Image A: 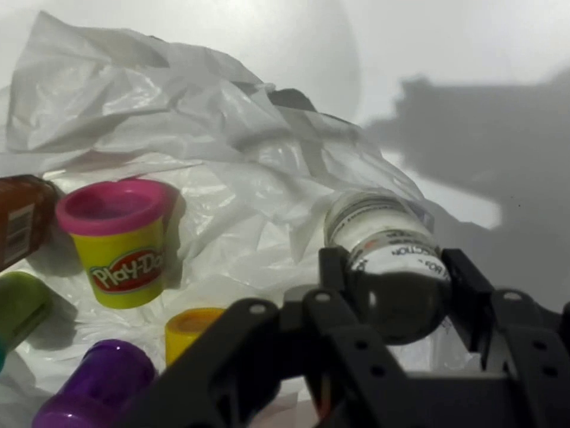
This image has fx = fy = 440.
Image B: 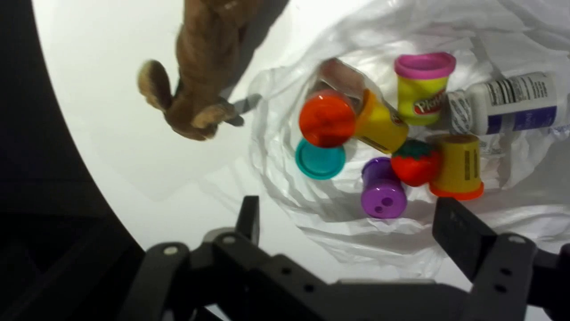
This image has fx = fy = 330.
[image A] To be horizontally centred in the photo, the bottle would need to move left.
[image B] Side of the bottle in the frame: right.
